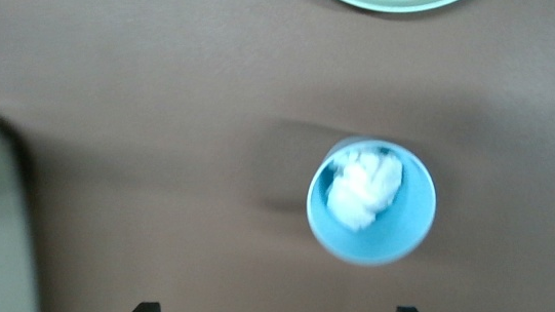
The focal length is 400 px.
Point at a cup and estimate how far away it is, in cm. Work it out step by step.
Pixel: (401, 226)
Endpoints: (351, 262), (391, 143)
Span in pixels = sqrt((391 - 351)^2 + (262 - 143)^2) = 126 px
Real span ≈ 8.6 cm
Depth = focal length * real span / span in pixels = 400 * 8.6 / 126 = 27.3 cm
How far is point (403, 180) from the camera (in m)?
0.29
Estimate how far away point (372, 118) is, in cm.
30.6
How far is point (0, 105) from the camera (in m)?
0.31
